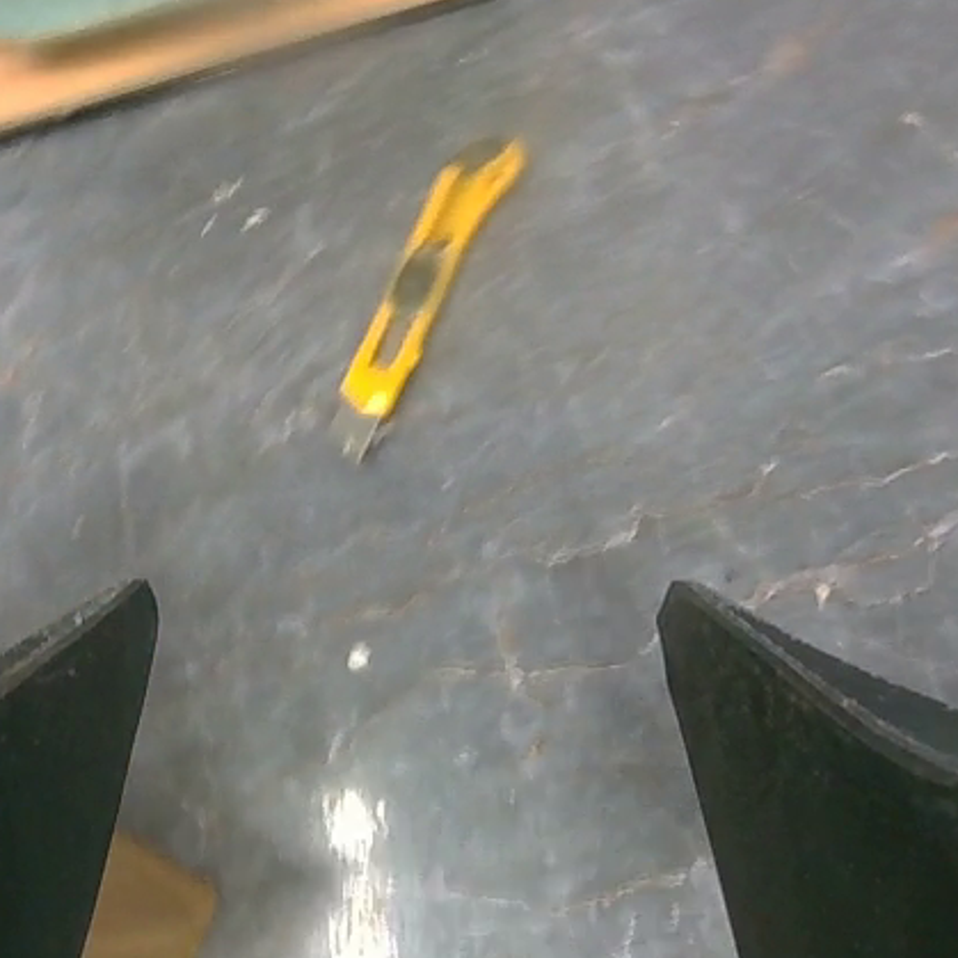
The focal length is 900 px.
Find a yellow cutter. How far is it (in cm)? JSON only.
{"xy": [481, 174], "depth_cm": 36.7}
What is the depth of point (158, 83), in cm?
43.2
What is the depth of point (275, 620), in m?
0.33
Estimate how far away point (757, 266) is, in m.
0.33
